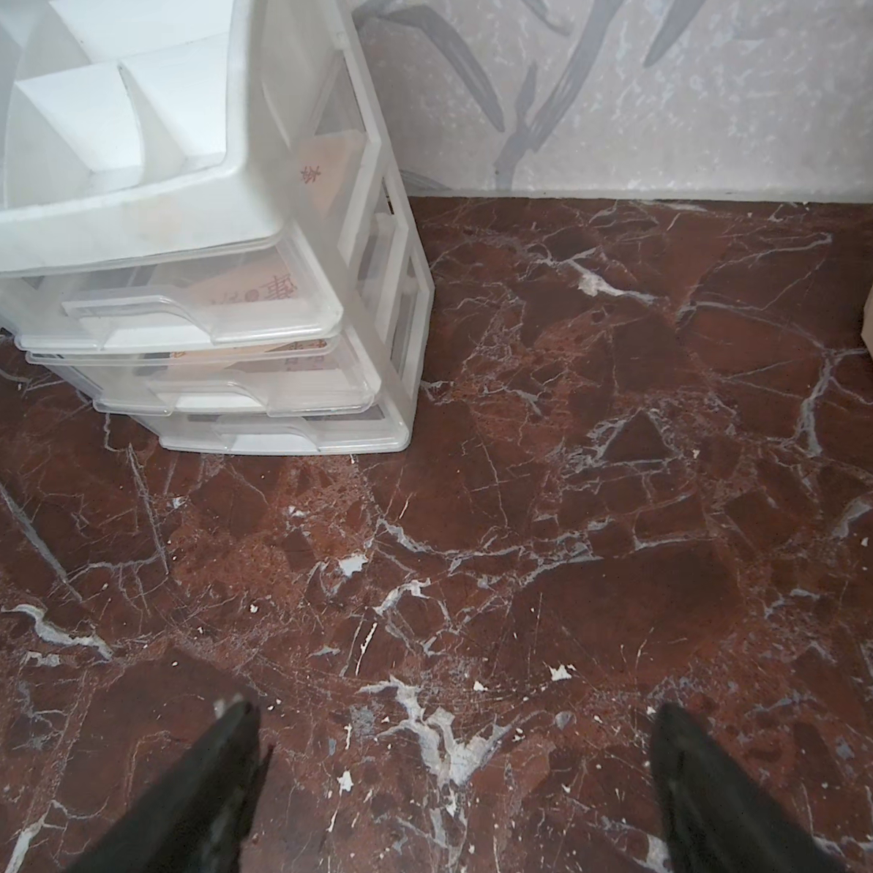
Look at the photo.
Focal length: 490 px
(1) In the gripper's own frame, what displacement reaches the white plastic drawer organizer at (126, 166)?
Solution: 0.176m to the left / 0.093m up / 0.234m forward
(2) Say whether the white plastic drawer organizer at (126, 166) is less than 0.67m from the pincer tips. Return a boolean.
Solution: true
